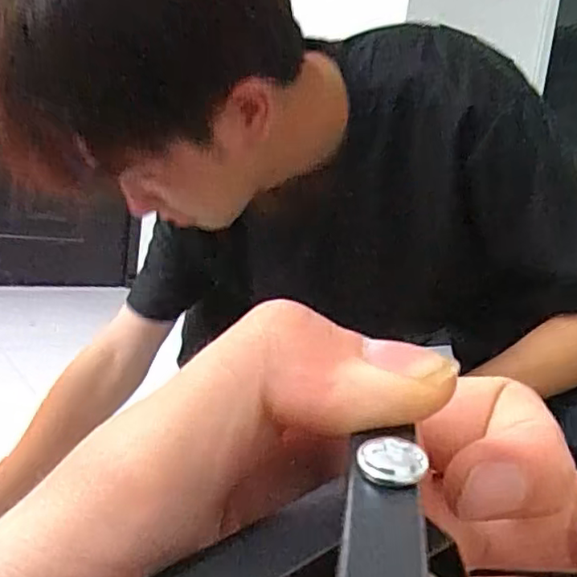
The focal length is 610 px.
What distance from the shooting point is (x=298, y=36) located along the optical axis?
49.4 centimetres

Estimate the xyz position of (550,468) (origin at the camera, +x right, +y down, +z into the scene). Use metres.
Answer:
(0.046, 0.031, 0.106)

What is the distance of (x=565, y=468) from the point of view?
107 millimetres

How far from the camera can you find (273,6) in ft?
1.479

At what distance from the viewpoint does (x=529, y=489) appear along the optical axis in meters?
0.105

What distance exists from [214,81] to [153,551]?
0.567 meters

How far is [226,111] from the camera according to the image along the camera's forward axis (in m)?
0.443

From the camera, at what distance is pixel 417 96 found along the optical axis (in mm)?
556

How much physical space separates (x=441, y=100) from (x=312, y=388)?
1.683ft

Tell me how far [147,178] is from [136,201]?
0.170 feet

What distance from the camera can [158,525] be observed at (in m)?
0.089

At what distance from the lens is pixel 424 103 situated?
0.548 meters

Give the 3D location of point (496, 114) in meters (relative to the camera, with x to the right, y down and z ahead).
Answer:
(0.179, -0.150, 0.525)

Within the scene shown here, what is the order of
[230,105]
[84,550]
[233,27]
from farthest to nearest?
[233,27]
[230,105]
[84,550]

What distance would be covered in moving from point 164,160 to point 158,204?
0.073 metres

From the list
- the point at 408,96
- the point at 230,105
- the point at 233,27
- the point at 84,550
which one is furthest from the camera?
the point at 408,96

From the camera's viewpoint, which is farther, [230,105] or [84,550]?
[230,105]

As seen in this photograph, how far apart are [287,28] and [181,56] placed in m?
0.159

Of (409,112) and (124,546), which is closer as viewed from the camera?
(124,546)

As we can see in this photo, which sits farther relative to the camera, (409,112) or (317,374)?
(409,112)

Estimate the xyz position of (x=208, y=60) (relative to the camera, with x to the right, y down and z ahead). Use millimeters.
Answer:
(-73, -209, 559)

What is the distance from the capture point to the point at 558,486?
0.107 metres

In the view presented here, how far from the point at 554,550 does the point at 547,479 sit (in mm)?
24
